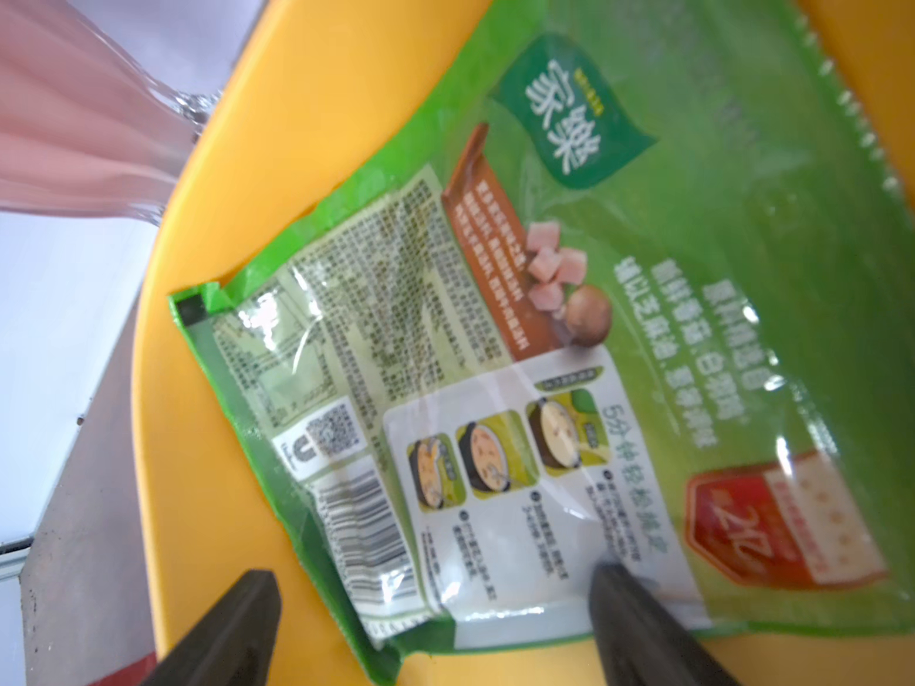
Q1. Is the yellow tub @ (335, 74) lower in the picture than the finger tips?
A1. no

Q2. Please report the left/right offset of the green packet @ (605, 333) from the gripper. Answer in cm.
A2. right 3.9

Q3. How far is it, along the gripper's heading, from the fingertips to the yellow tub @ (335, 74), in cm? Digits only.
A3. 4.3

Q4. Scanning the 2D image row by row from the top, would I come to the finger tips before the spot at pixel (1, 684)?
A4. yes

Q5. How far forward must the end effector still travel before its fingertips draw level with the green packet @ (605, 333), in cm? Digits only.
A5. 1.5

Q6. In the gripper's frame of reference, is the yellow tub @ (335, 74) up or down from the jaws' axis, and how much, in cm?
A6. up 10.1

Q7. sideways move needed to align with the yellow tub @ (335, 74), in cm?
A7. left 2.0

